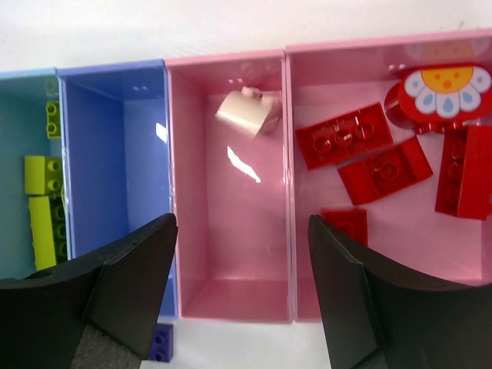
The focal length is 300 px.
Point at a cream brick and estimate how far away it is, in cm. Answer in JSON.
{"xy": [247, 114], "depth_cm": 20.5}
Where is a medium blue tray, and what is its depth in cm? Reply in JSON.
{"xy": [116, 170], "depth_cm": 25.4}
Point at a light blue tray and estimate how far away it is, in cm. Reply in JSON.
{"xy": [15, 138], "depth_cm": 24.1}
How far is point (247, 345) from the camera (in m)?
0.264
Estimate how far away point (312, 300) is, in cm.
20.5
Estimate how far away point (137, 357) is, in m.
0.100
